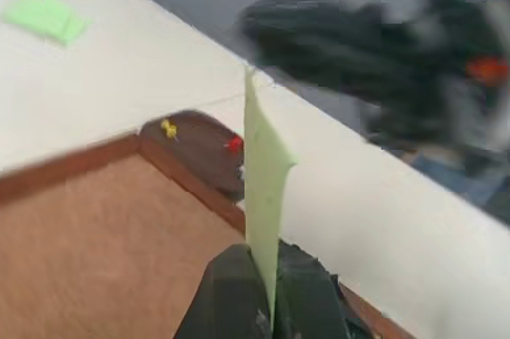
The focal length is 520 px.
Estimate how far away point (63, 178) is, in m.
0.293
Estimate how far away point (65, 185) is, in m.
0.288
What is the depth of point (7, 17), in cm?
47.9
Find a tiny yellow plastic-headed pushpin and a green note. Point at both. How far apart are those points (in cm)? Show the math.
Tiny yellow plastic-headed pushpin: pixel (170, 130), depth ≈ 37.9 cm
Green note: pixel (45, 16), depth ≈ 51.1 cm
Difference across the image ≈ 19.2 cm
Depth difference = 51.1 − 37.9 = 13.2 cm
Distance = √(difference across the image² + depth difference²) = √(19.2² + 13.2²) = 23.3 cm
